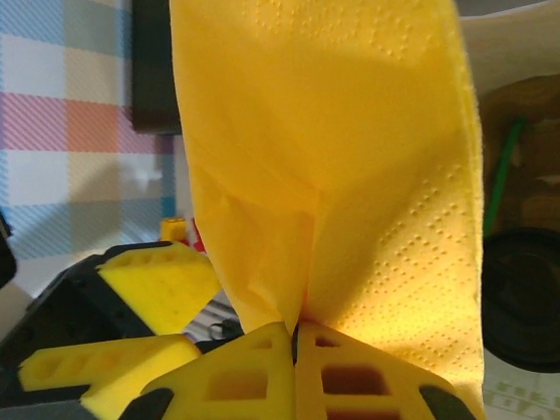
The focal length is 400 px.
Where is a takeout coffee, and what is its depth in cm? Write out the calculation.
Position in the image: (544, 300)
Edges: (547, 230), (547, 371)
Size in the image = 371 - 230 = 141 px
Physical size: about 8.4 cm
Depth = focal length * physical size / size in the image = 400 * 8.4 / 141 = 23.8 cm
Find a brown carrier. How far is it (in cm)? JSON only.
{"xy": [544, 145], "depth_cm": 32.7}
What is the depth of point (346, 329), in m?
0.095
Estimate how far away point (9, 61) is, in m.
0.599
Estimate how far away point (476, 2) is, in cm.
36.4
